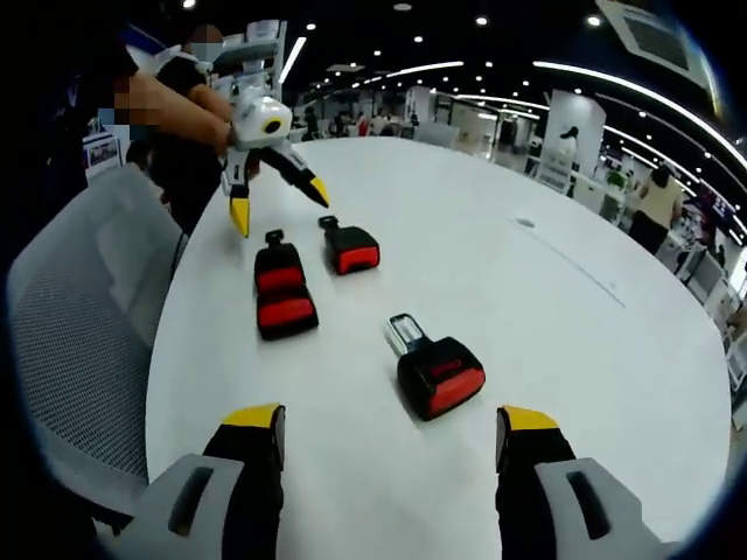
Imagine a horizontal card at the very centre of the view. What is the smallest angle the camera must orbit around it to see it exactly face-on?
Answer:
52°
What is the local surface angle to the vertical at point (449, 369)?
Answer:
79°
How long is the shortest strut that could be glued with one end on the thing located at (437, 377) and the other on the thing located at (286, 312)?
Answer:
5.8 cm
